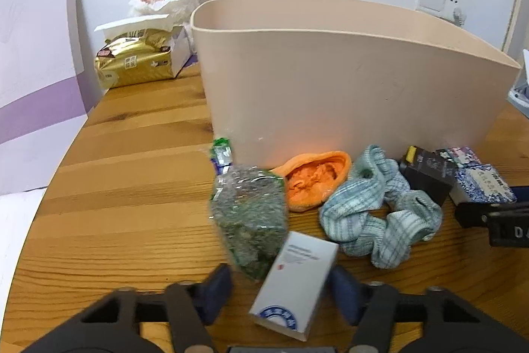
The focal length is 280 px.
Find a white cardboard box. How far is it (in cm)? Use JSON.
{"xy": [284, 306], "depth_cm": 13.9}
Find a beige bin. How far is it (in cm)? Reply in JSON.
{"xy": [299, 74], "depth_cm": 15.0}
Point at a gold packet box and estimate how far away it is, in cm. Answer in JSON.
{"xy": [144, 48], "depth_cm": 33.6}
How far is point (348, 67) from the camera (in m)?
0.148
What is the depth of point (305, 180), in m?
0.198
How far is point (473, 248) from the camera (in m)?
0.179
